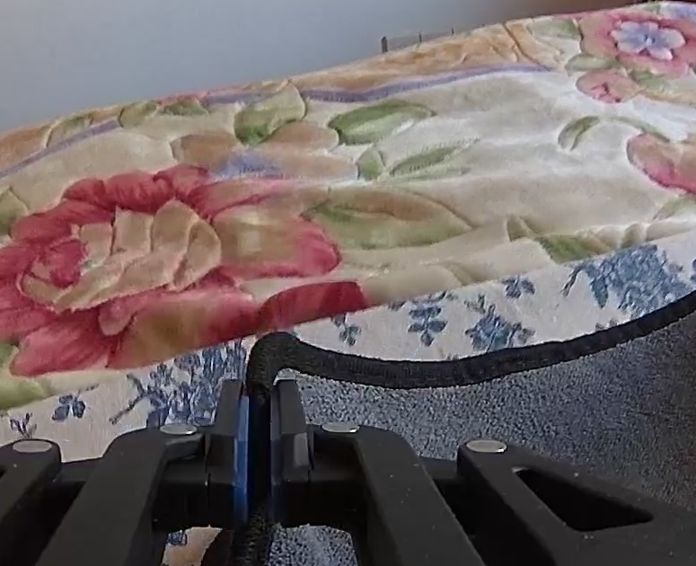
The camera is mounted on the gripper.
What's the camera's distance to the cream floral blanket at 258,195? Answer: ~20.0 in
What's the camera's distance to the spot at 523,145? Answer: ~21.4 in
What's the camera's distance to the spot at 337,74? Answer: ~26.5 in
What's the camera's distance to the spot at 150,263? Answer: ~17.3 in
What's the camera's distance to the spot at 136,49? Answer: ~51.1 in
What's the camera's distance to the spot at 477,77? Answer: ~25.4 in
